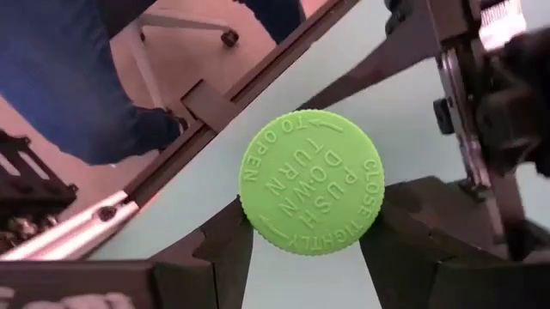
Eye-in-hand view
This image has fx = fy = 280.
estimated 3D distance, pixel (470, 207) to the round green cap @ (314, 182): 9.8 cm.
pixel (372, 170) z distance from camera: 8.1 cm.
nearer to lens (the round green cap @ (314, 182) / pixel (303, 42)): The round green cap @ (314, 182).
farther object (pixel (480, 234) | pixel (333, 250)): Pixel (480, 234).
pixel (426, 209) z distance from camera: 13.5 cm.
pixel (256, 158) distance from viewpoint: 8.4 cm.
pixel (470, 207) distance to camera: 13.2 cm.
